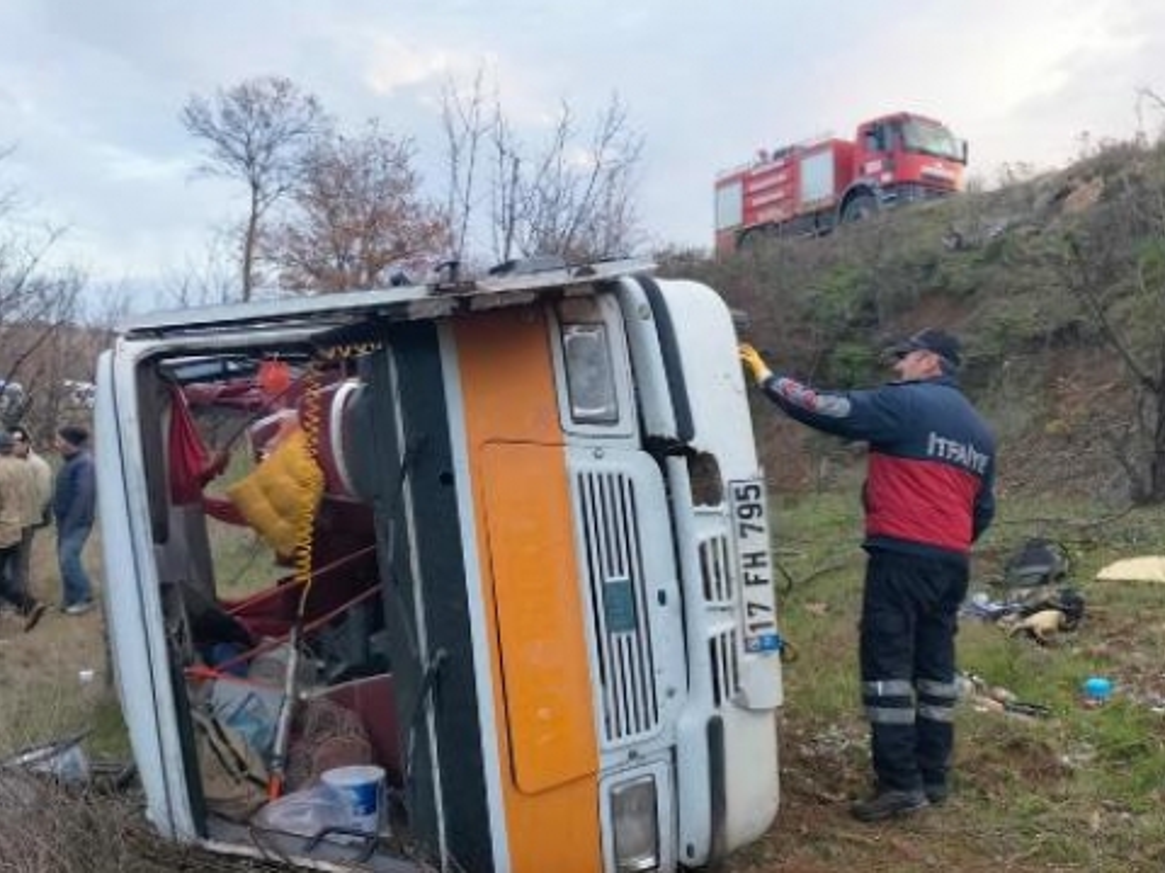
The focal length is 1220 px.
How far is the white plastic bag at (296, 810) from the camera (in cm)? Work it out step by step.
Edge pixels: (260, 827), (341, 801)
Actual size ≈ 25.5 cm
Size in pixels = √((341 - 260)² + (827 - 801)²) = 85 px
Depth = focal length × actual size / size in pixels = 1220 × 25.5 / 85 = 366.0 cm
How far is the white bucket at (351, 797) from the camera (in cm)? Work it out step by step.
Edge pixels: (366, 764), (366, 832)
Actual size ≈ 20.1 cm
Size in pixels = 832 - 764 = 68 px
Depth = focal length × actual size / size in pixels = 1220 × 20.1 / 68 = 360.6 cm
